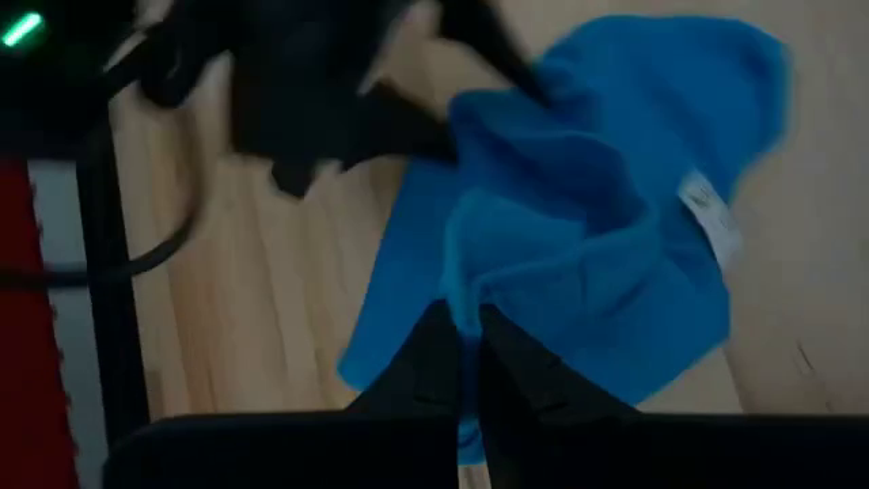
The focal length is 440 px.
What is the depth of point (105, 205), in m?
0.356
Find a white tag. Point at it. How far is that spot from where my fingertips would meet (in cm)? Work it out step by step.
Where the fingertips would meet: pixel (479, 326), depth ≈ 11.0 cm
White tag: pixel (698, 194), depth ≈ 21.3 cm
Forward = object depth - fingertip depth = 21.3 - 11.0 = 10.3 cm
Right of the fingertips ≈ 11.7 cm
Down from the fingertips ≈ -4.6 cm
Straight-line distance = √(forward² + right² + down²) = √(10.3² + 11.7² + (-4.6)²) = 16.3 cm
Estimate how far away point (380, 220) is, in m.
0.279
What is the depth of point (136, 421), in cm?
33.1
